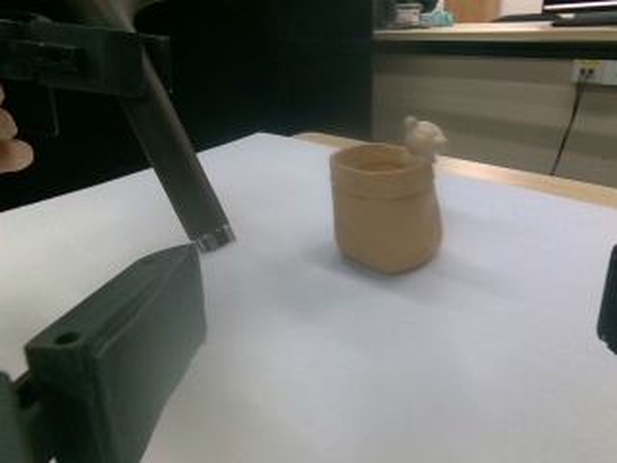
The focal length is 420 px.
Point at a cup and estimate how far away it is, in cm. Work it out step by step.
Location: (388, 205)
Edge pixels: (332, 194), (436, 194)
Size in the image = 436 - 332 = 104 px
True size ≈ 7.5 cm
Depth = focal length · true size / size in the image = 420 · 7.5 / 104 = 30.3 cm
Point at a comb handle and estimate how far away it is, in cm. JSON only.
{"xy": [172, 163], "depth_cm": 17.2}
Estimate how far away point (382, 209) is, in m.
0.284
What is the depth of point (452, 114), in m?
1.610
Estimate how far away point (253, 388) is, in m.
0.223
